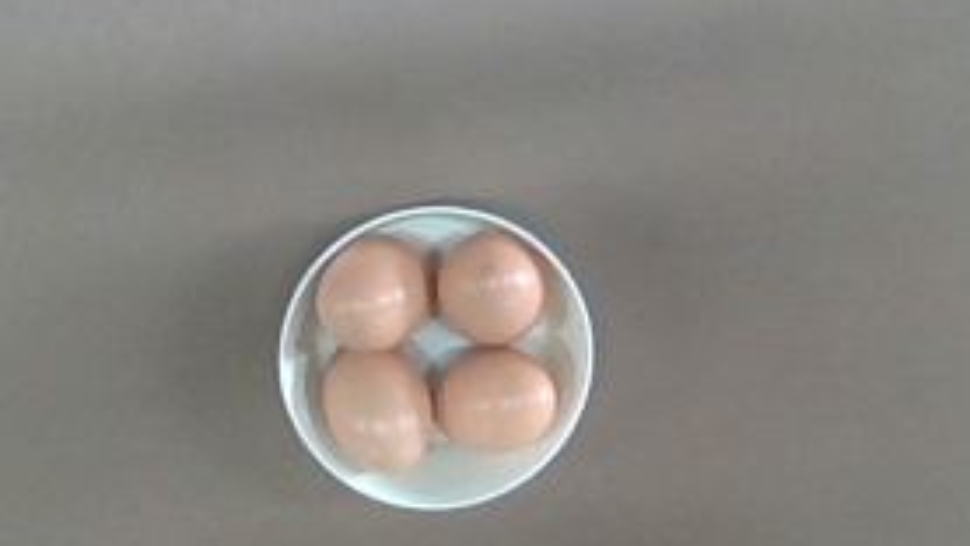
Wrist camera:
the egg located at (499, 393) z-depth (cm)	51.8
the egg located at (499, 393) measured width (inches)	1.8
